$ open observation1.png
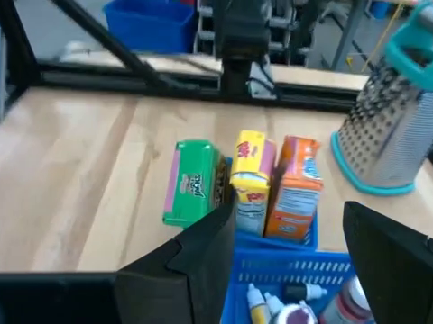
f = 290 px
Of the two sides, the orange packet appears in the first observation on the right.
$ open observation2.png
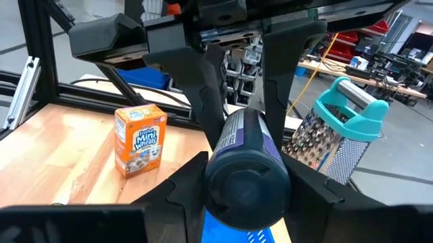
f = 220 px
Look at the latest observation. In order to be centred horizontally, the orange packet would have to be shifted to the right.
